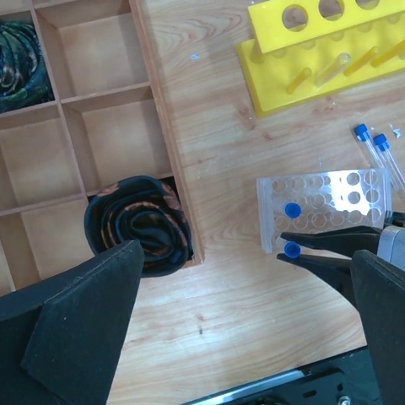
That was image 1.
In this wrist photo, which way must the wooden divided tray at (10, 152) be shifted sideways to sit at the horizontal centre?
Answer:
right
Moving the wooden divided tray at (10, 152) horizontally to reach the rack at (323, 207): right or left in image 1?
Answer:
right
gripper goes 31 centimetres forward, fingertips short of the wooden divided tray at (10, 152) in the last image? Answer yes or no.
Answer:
No.
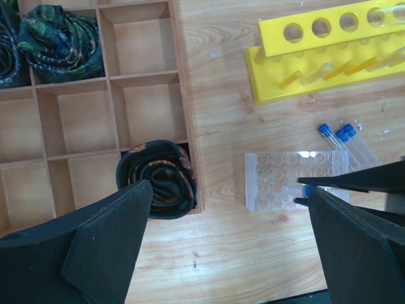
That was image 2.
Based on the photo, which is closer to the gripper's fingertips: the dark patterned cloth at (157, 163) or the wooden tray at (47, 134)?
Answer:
dark patterned cloth
